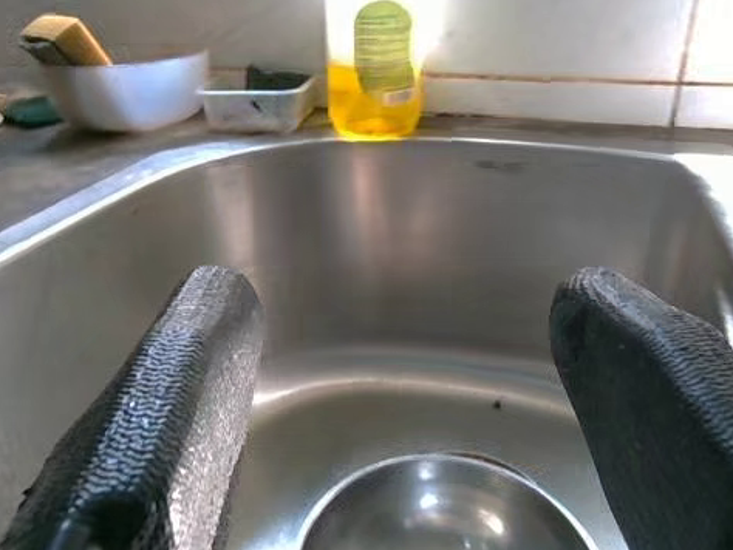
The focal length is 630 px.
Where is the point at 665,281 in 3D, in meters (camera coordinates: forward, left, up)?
(0.420, -0.198, -0.004)

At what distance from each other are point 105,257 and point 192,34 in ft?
0.864

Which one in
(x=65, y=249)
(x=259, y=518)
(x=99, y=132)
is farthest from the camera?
(x=99, y=132)

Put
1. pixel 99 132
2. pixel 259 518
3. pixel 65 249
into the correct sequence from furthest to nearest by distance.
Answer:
pixel 99 132 > pixel 259 518 > pixel 65 249

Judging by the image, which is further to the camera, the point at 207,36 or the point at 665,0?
the point at 207,36

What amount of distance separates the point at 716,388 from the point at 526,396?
1.394 feet

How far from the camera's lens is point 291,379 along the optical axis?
1.573 ft

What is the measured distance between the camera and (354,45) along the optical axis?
1.366 feet

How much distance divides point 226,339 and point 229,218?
1.142 ft

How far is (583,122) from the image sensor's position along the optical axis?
0.462 metres

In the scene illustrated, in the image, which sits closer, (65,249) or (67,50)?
(65,249)

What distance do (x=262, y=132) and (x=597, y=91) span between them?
24.7 centimetres

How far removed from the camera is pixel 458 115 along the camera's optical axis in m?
0.486

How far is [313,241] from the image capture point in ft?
1.500

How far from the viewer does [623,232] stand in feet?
1.389

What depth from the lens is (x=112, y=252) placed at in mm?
344

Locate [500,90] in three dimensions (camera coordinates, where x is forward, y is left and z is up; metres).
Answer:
(0.469, -0.101, 0.140)

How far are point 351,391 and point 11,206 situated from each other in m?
0.268

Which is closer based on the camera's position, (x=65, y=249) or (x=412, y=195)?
(x=65, y=249)

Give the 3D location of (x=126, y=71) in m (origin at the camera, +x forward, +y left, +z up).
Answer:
(0.428, 0.169, 0.143)

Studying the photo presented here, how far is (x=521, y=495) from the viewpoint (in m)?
0.344

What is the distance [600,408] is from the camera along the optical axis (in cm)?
8.9

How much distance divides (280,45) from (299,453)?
31.6 centimetres
